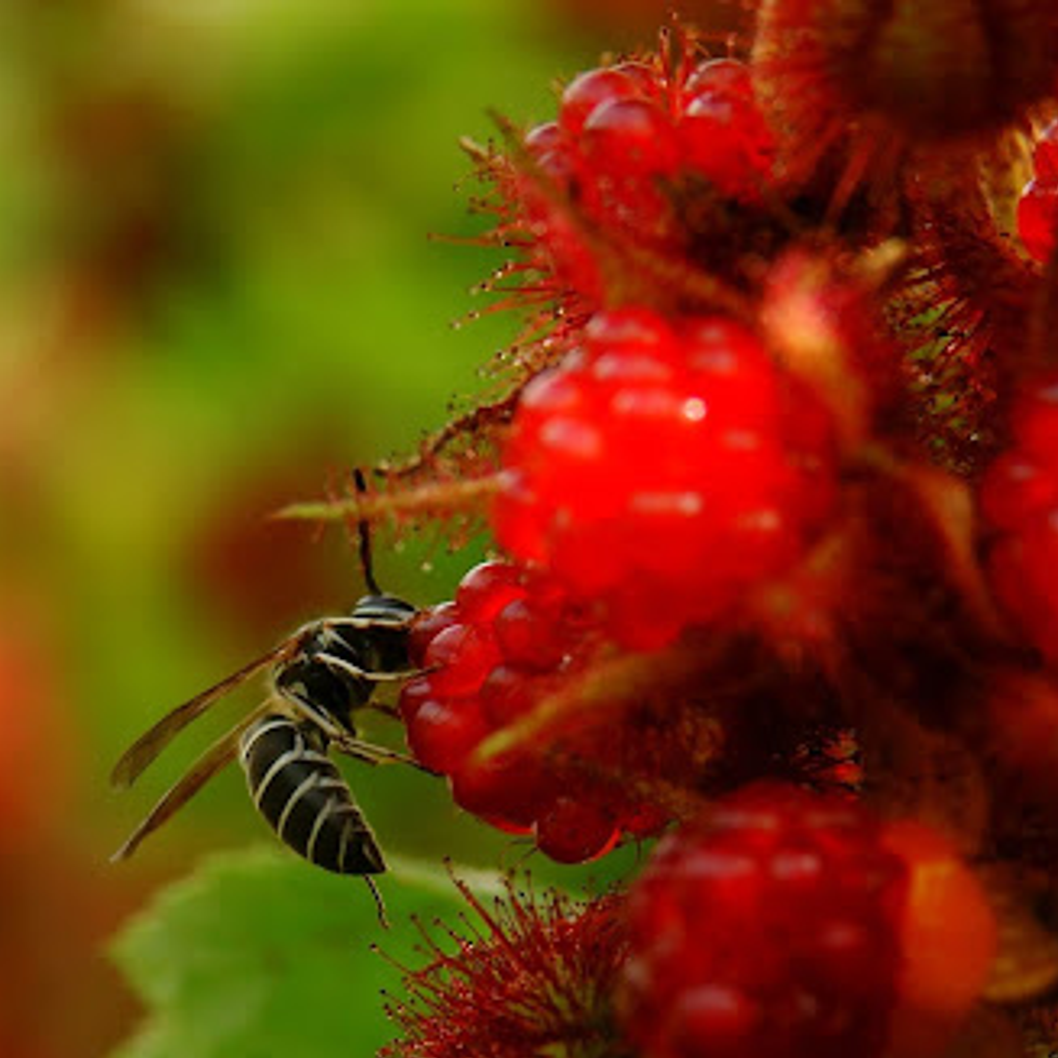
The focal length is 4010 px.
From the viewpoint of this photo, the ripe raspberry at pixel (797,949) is 0.134 meters away.
